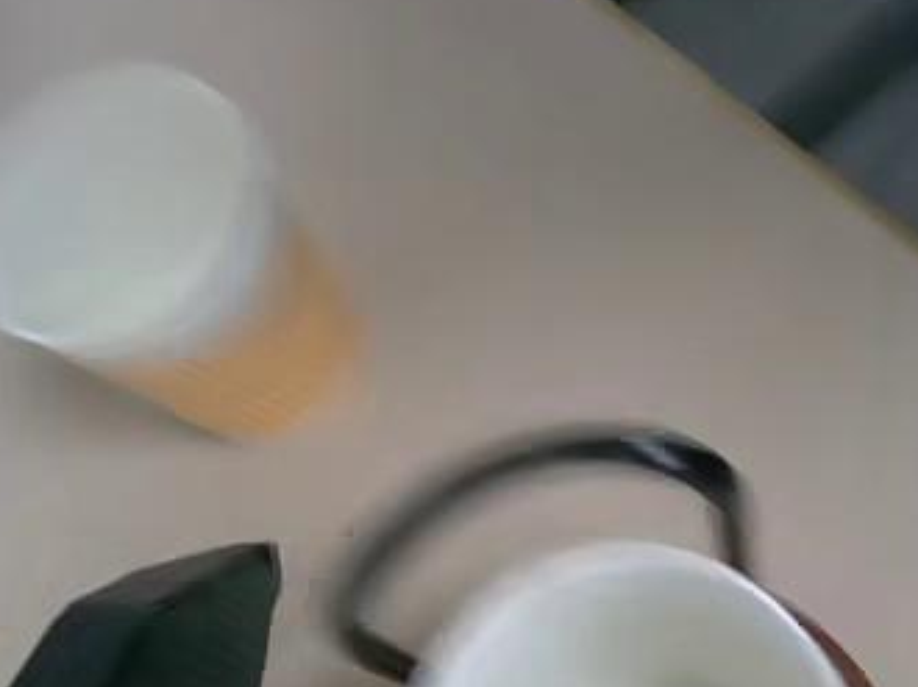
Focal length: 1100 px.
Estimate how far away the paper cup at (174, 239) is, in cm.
24.5
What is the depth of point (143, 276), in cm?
23.5
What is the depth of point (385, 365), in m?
0.307
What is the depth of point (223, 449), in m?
0.309
